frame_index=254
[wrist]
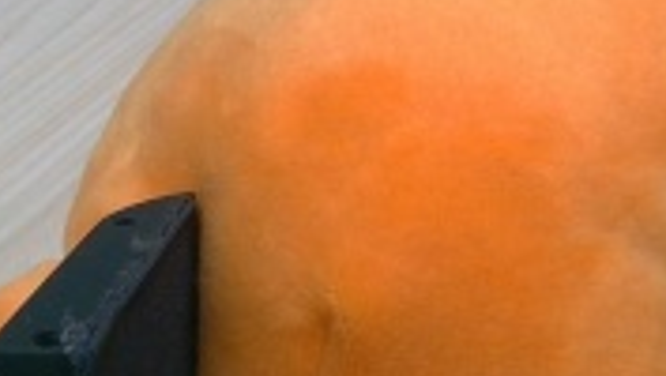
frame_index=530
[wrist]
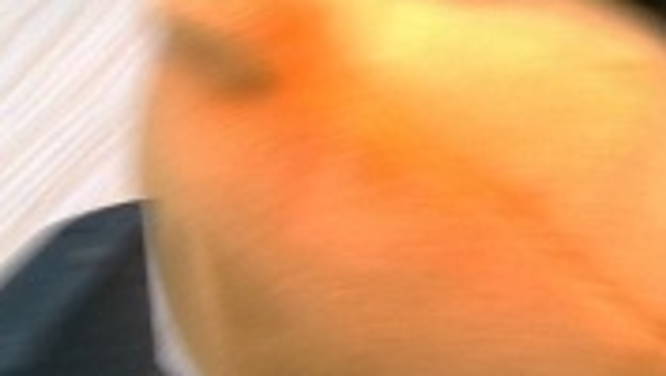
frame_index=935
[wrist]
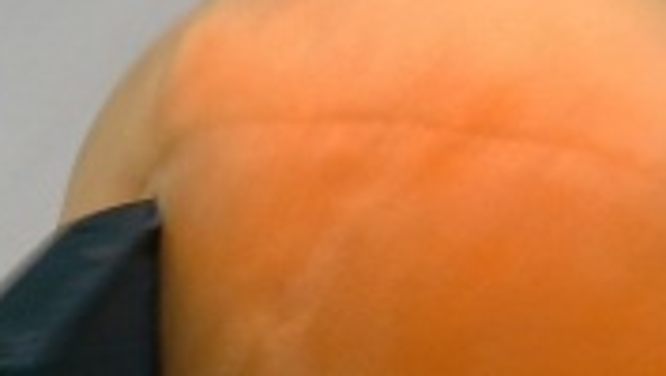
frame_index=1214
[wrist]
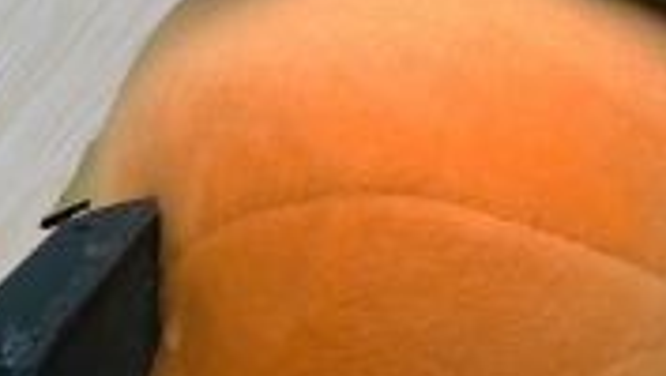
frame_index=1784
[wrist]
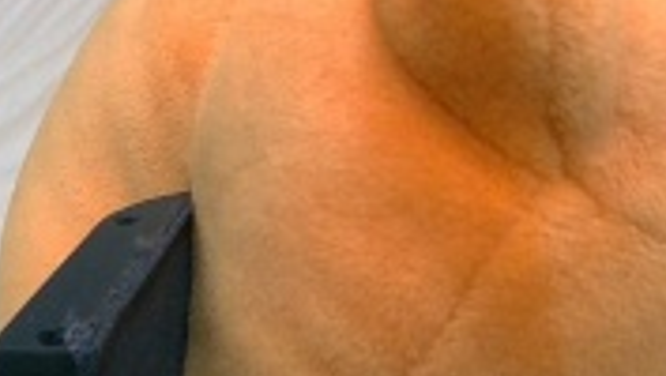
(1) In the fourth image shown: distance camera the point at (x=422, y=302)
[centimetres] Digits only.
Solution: 7.9
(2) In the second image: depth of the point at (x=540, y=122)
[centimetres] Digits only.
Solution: 8.4
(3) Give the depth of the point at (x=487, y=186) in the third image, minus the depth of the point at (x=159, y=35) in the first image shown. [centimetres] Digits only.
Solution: -20.5
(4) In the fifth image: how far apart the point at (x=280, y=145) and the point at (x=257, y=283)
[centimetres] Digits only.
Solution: 1.4
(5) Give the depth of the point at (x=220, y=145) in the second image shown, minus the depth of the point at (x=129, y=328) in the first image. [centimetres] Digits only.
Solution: 2.1
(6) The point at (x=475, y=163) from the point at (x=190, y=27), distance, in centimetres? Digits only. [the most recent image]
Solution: 3.6
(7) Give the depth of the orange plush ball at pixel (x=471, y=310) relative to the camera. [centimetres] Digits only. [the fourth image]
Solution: 7.8
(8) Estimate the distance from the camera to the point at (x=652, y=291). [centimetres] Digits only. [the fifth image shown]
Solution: 7.4
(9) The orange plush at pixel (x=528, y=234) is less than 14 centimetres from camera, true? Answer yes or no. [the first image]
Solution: yes
